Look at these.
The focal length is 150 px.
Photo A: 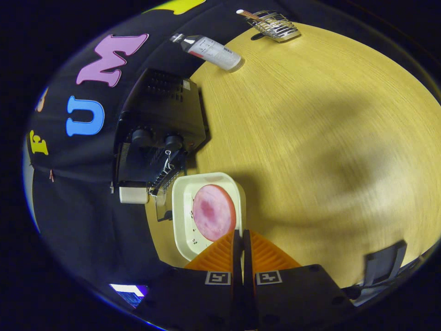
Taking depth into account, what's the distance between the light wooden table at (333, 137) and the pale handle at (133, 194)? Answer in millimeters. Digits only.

789

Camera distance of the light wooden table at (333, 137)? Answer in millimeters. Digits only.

141

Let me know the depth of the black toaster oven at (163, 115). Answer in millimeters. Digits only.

242

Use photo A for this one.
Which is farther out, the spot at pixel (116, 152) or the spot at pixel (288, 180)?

spot at pixel (116, 152)

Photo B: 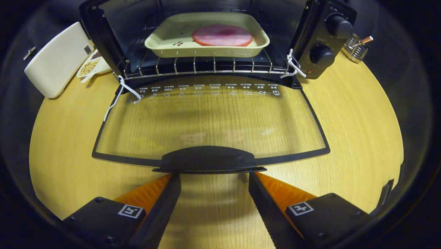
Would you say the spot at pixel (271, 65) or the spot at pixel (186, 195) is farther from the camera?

spot at pixel (271, 65)

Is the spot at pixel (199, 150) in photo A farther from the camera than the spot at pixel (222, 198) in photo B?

Yes

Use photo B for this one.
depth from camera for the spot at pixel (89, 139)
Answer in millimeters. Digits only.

172

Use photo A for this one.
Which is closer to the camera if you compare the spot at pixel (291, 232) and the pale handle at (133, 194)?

spot at pixel (291, 232)

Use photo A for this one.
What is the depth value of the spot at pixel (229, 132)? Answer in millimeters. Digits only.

285

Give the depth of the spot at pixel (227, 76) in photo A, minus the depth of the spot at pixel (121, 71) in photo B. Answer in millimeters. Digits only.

136

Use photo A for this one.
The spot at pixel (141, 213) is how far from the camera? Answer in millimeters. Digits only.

804

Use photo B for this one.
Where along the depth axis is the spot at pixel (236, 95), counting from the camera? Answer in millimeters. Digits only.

213

